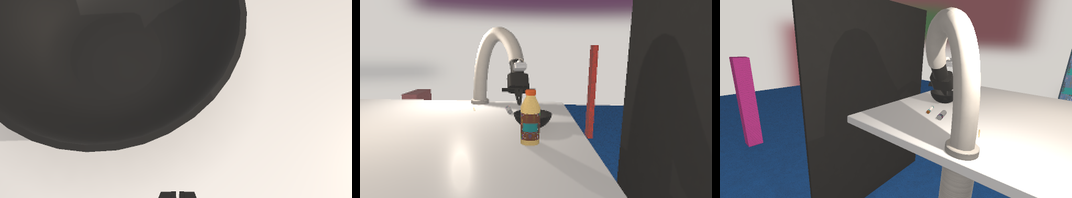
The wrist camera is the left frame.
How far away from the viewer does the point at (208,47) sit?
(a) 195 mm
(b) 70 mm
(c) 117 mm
(a) 195 mm
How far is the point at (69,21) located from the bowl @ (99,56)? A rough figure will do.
30 mm
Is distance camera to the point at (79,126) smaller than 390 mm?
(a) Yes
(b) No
(a) Yes
